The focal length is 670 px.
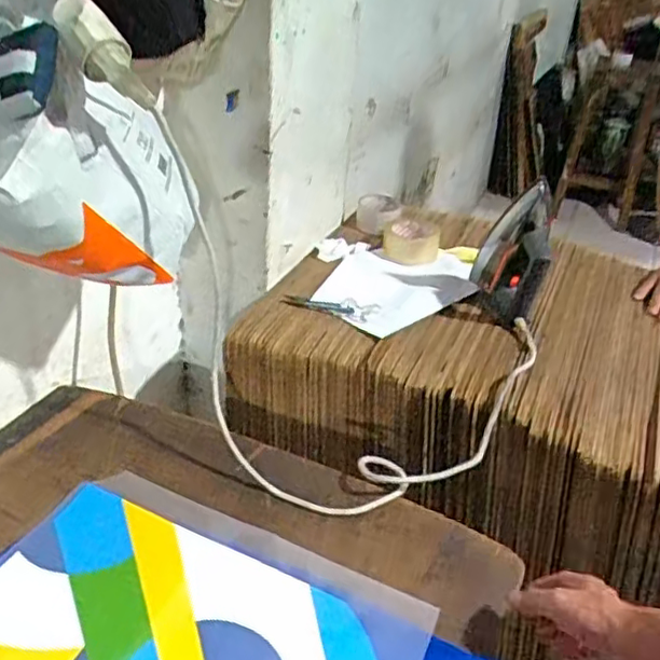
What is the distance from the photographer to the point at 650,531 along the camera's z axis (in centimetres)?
83.7

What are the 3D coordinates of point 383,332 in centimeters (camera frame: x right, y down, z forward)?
(8.2, 0.4, 103.2)

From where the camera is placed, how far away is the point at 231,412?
3.450 feet

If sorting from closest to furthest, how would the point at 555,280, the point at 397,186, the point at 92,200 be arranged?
1. the point at 92,200
2. the point at 555,280
3. the point at 397,186

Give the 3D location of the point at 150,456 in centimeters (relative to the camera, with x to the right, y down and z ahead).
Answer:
(-22.3, 15.7, 83.1)

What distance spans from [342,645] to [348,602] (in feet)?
0.147

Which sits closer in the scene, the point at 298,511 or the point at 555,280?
the point at 298,511

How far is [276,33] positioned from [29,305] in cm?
48.2

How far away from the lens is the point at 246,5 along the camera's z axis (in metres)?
0.835

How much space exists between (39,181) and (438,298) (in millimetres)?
690

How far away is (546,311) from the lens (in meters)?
1.077

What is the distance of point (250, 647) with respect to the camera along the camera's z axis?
2.066 feet

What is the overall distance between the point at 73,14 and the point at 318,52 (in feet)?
1.643

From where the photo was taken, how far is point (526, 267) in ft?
3.254

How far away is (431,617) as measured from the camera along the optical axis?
0.660 m

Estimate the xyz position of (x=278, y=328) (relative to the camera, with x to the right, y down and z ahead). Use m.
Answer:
(-0.077, -0.002, 1.001)

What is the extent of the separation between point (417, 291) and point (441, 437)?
0.901 ft

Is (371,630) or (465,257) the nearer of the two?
(371,630)

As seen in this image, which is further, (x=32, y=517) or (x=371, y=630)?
(x=32, y=517)

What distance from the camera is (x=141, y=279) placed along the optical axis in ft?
2.448

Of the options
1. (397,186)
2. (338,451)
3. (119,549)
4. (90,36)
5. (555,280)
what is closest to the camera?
(90,36)

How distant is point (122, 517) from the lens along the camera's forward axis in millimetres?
739

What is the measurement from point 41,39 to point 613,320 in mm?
949
